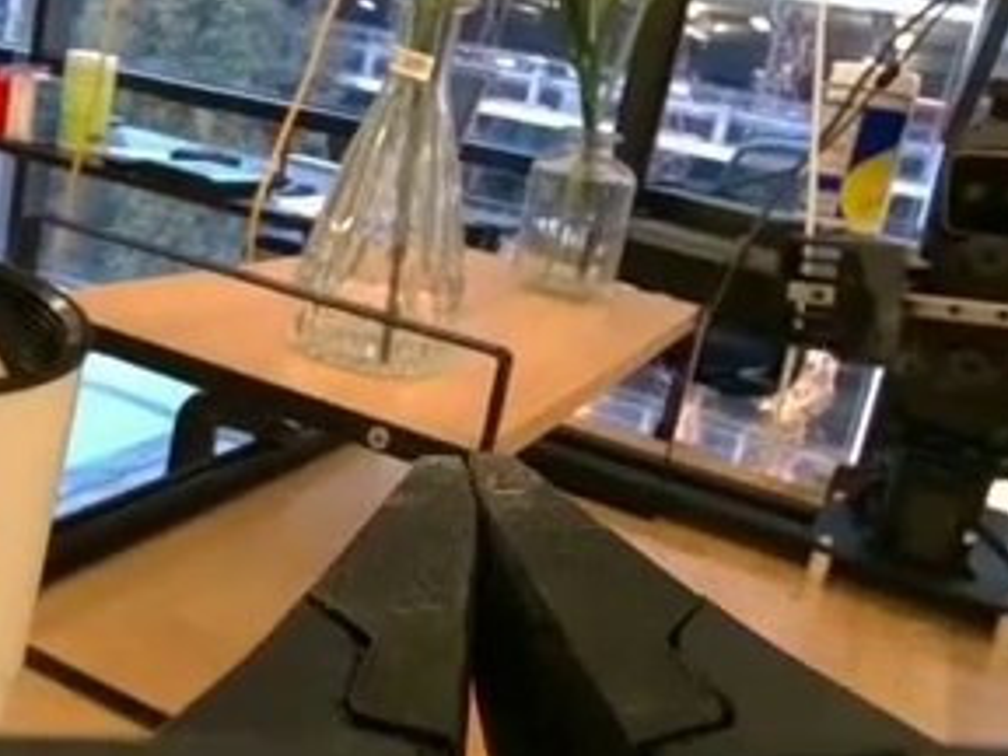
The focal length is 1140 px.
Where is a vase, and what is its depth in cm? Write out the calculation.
Position in the image: (582, 187)
Endpoints: (526, 201), (628, 223)
Apparent span = √((628 - 526)² + (223 - 201)²) = 104 px
Real span ≈ 6.1 cm
Depth = focal length × real span / apparent span = 1140 × 6.1 / 104 = 66.9 cm
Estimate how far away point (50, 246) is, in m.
3.695
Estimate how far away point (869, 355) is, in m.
0.543
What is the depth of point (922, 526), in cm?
69.7
